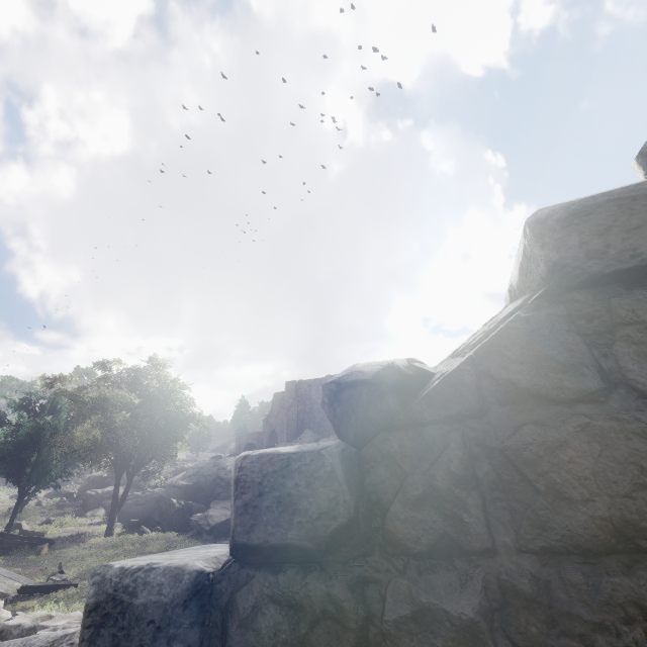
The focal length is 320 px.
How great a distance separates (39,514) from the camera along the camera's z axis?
34750 millimetres

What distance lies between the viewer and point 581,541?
111 centimetres

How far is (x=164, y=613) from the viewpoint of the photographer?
4.61 feet

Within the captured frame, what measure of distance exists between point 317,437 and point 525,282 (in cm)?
3050

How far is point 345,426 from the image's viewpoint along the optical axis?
159cm

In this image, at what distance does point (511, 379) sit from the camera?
1367 mm

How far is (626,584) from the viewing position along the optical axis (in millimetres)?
1033

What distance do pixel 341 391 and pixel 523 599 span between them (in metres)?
1.01

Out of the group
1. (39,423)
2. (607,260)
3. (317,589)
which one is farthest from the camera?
(39,423)

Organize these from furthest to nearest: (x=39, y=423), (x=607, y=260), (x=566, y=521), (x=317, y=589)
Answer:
1. (x=39, y=423)
2. (x=607, y=260)
3. (x=317, y=589)
4. (x=566, y=521)

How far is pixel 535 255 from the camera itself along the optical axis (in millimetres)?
1608

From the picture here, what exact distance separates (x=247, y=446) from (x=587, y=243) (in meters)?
57.3

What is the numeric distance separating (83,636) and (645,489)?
7.84ft

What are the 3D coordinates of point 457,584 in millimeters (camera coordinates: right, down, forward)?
(482, 941, 1165)

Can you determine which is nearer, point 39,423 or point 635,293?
point 635,293

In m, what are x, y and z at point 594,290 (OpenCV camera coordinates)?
(1.17, -0.14, 1.40)

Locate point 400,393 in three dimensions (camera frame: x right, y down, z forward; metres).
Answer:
(0.38, 0.34, 1.58)

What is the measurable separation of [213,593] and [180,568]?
0.63 ft

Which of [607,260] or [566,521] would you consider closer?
[566,521]

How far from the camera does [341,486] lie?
54.4 inches

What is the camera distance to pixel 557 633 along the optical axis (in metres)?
1.04

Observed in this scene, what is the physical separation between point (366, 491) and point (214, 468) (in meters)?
37.2

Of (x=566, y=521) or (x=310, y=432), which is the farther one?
(x=310, y=432)
